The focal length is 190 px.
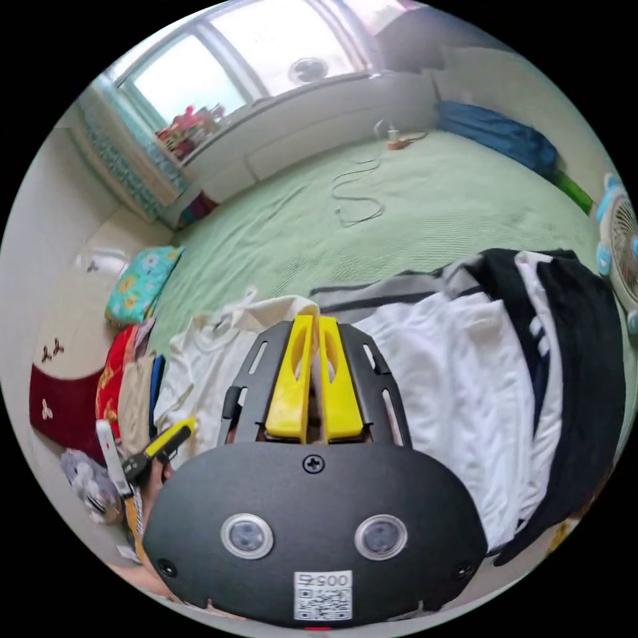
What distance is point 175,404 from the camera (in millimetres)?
323

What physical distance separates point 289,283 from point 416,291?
229 millimetres

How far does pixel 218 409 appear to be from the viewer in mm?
280

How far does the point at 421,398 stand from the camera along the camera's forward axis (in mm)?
132

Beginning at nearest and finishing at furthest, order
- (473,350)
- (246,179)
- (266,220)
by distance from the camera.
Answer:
(473,350)
(266,220)
(246,179)

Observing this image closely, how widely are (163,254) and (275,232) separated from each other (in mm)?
772

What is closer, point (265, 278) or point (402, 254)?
point (402, 254)

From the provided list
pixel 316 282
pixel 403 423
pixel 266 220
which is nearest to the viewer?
pixel 403 423

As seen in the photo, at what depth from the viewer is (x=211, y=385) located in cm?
30.7

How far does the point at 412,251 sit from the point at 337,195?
1.095 ft

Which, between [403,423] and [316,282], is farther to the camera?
[316,282]

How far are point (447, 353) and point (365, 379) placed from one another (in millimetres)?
99

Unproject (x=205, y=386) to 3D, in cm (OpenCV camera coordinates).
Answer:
(-22.8, 12.7, 31.1)

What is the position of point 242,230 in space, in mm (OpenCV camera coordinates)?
(-277, -322, 579)

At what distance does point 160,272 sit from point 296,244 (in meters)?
0.811

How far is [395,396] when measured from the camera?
69 millimetres

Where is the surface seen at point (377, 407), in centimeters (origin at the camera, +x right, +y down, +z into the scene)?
(2.2, 3.3, 6.5)

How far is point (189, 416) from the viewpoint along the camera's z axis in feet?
0.966

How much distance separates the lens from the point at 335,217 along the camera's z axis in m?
0.406

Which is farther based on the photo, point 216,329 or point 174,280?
point 174,280

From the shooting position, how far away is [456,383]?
0.392ft

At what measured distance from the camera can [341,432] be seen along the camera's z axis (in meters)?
0.059

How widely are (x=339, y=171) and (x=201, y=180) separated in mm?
928
